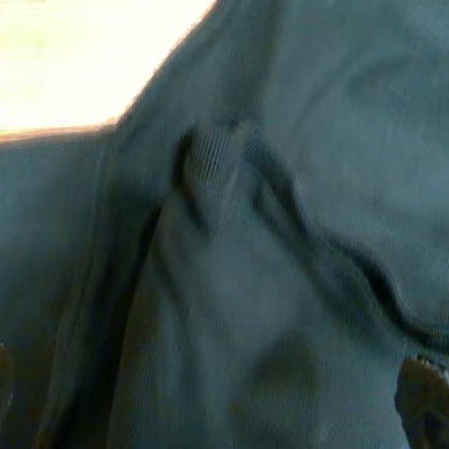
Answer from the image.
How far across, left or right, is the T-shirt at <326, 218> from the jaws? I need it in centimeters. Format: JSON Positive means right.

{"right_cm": 5.2}

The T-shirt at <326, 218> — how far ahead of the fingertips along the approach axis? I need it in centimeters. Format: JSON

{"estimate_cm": 8.9}

